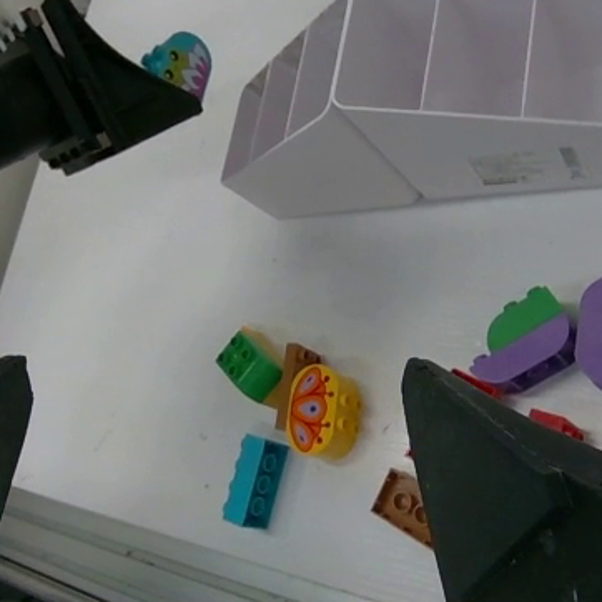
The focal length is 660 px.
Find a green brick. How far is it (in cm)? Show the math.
Position in the image: (245, 361)
Opposite edges: (228, 346), (272, 390)
Size in the image = sqrt((272 - 228)^2 + (390 - 346)^2) = 62 px
True size: about 4.8 cm
Distance from the camera = focal length * true size / size in the image = 660 * 4.8 / 62 = 51.1 cm
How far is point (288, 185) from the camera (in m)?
0.50
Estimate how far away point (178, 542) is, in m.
0.53
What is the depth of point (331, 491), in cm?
45.7
